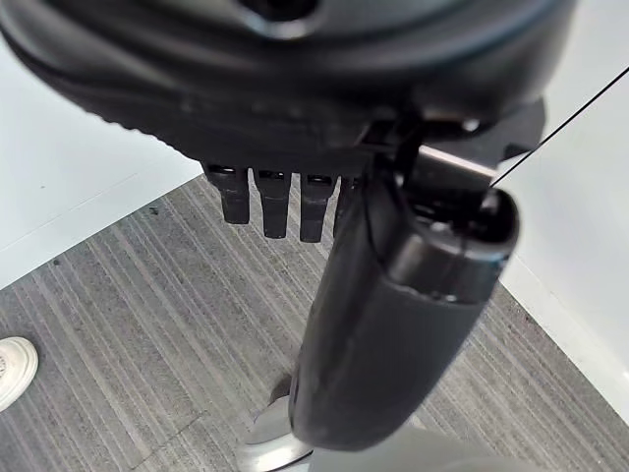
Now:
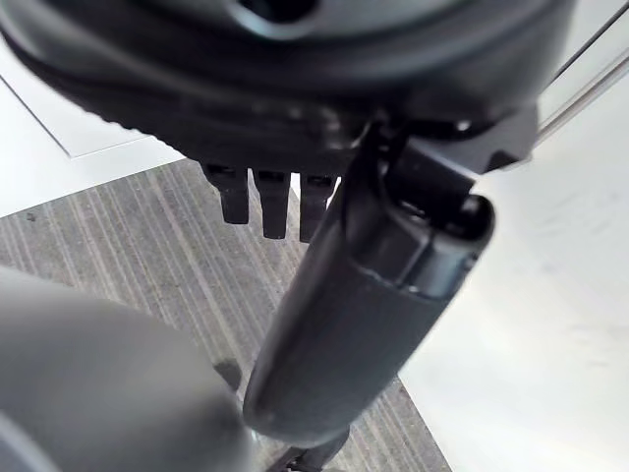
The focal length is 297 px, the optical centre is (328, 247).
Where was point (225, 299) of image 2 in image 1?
hidden
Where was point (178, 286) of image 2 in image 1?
[300, 251]
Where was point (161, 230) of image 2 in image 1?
hidden
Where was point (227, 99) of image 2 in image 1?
on the gripper
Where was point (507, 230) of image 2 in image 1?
out of view
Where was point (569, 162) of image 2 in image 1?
out of view
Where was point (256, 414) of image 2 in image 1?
on the gripper
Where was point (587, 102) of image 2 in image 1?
out of view
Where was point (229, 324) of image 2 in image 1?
hidden
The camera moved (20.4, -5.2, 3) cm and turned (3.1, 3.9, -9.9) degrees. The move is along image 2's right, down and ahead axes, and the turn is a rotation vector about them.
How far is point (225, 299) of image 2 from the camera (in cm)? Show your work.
In image 1: hidden, so can't triangulate
Depth ≈ 62.9 cm
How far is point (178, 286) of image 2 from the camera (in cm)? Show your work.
In image 1: (300, 251)
Lens distortion: small
Without the rotation = (300, 251) rotated by (-3.1, -3.9, 9.9) degrees = (278, 260)
Disparity in x = 278 - 178 = 100 px
Pixels from centre = 278 - 328 = -50 px
Depth = (focal length · move right - pixels from centre · move ahead) / disparity = (297 · 20.4 - (-50) · 3) / 100 = (6058.8 - (-150)) / 100 = 6208.8 / 100 = 62.1 cm
